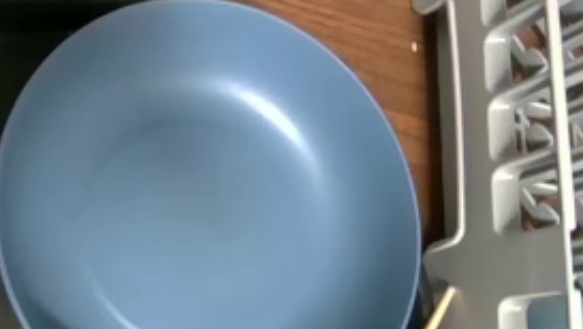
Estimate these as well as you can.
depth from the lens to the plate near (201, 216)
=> Depth: 34.6 centimeters.
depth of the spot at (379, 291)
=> Depth: 34.5 centimeters.
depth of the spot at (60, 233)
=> Depth: 30.6 centimeters.
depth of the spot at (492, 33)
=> Depth: 40.1 centimeters.
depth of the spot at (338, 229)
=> Depth: 36.9 centimeters.
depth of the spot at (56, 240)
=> Depth: 30.3 centimeters.
